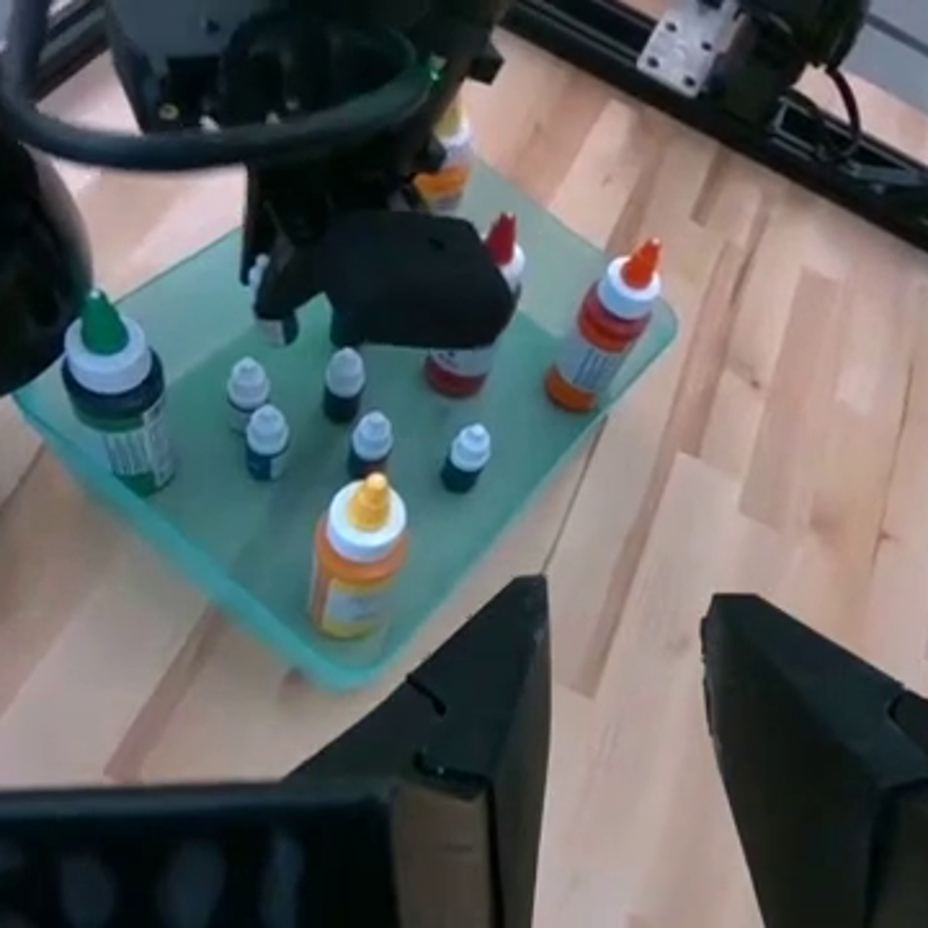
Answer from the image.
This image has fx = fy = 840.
To avoid crossing, the arm entering from the image's left edge should take which object, the green cap at (104, 336) or the orange cap at (643, 261)? the green cap
Tapping the yellow cap at (367, 506) on its left side as the camera sees it: will that move the yellow cap at (367, 506) away from the orange cap at (643, 261)? no
If you widened the canvas to add room next to the green cap at (104, 336) on the side away from the yellow cap at (367, 506), which edge would you extend, left or right? left
If the photo were mistakenly rotated 180 degrees and then flipped top-to-bottom, which side of centre would the red-labelled bottle at (614, 313) be on, left or right? left
Printing this photo line by line beginning at the top, would the red-labelled bottle at (614, 313) start printing later than the yellow cap at (367, 506)? no
In photo terms, if a rope tied to the red-labelled bottle at (614, 313) is pulled rightwards, does the red-labelled bottle at (614, 313) move toward the centre or away from the centre? away from the centre
